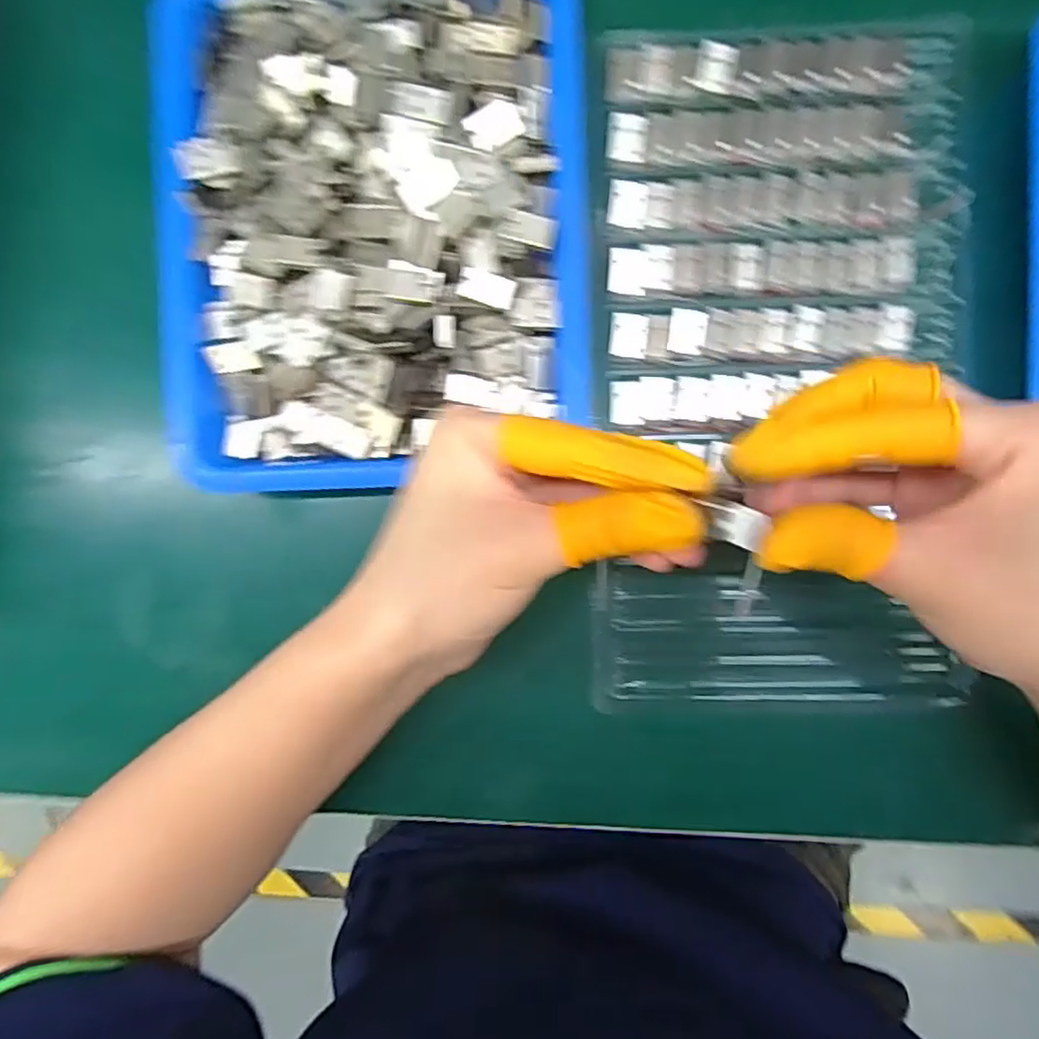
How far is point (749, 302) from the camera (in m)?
0.276
